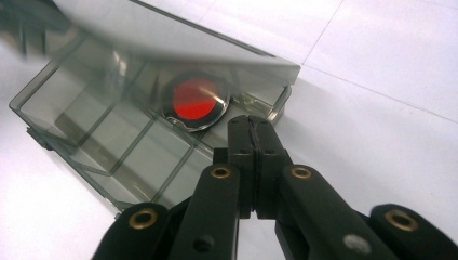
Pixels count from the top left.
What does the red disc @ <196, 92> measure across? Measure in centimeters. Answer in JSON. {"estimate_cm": 3.7}
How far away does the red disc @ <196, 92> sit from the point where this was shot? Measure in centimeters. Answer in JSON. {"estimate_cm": 19.8}
